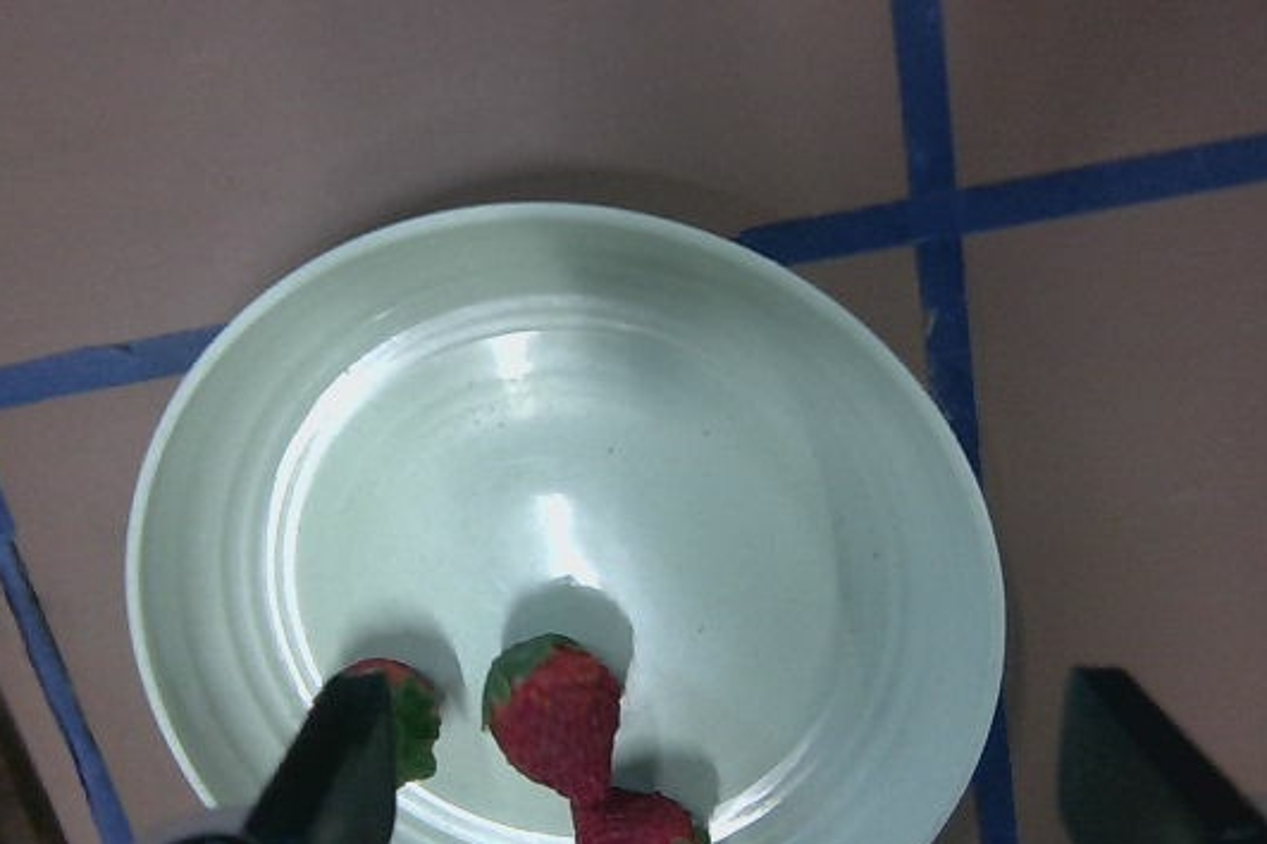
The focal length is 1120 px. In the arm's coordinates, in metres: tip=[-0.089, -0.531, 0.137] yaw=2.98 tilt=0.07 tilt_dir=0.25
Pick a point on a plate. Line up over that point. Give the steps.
Plate: at (499, 425)
Where the gripper would land: (732, 500)
Error right in the picture ≈ -0.054 m
Error up in the picture ≈ 0.018 m
Picture right, in the arm's axes = (cos(yaw), sin(yaw)) = (cos(2.98), sin(2.98)) = (-0.987, 0.161)
Picture up, in the arm's axes = (-sin(yaw), cos(yaw)) = (-0.161, -0.987)
Move = error right · picture right + error up · picture up = -0.054 · (-0.987, 0.161) + 0.018 · (-0.161, -0.987) = (0.050, -0.026) m
Goal = tip + move = (-0.089, -0.531) + (0.050, -0.026) = (-0.039, -0.557) m
Length of the move = √(0.050² + (-0.026)²) = 0.056 m
Lined up before moving (within 0.02 m)? 0.056 ≥ 0.02, so no
